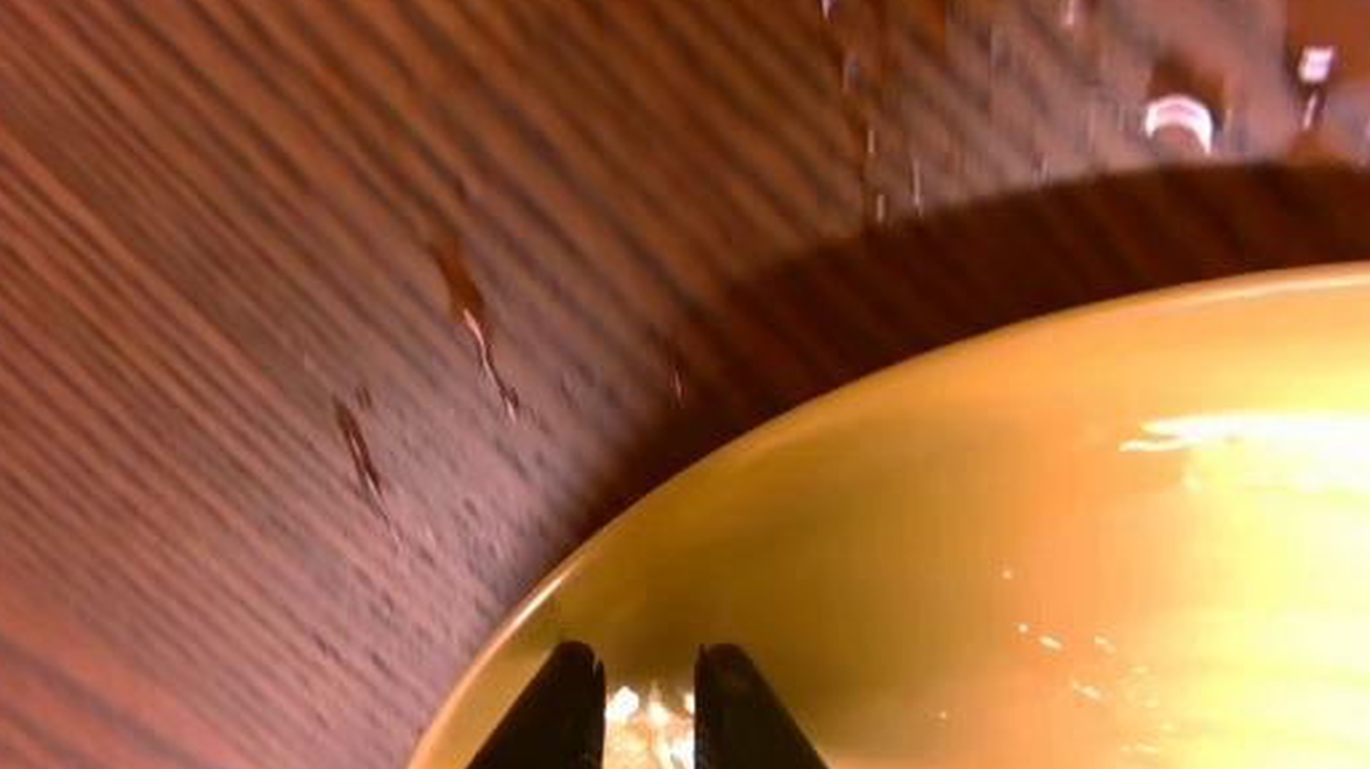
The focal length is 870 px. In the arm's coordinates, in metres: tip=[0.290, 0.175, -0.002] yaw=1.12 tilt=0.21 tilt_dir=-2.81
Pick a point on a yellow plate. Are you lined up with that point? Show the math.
Yellow plate: pixel (1093, 564)
Where the gripper would land: (646, 667)
Offset right in the picture ≈ 0.045 m
Offset up in the picture ≈ 0.016 m
Picture right, in the arm's axes = (cos(yaw), sin(yaw)) = (cos(1.12), sin(1.12)) = (0.436, 0.900)
Picture up, in the arm's axes = (-sin(yaw), cos(yaw)) = (-0.900, 0.436)
Move = offset right × picture right + offset up × picture up = 0.045 × (0.436, 0.900) + 0.016 × (-0.900, 0.436) = (0.005, 0.047) m
New position = tip + move = (0.290, 0.175) + (0.005, 0.047) = (0.295, 0.222) m
Length of the move = √(0.005² + 0.047²) = 0.047 m
Lined up (within 0.02 m)? 0.047 ≥ 0.02, so no
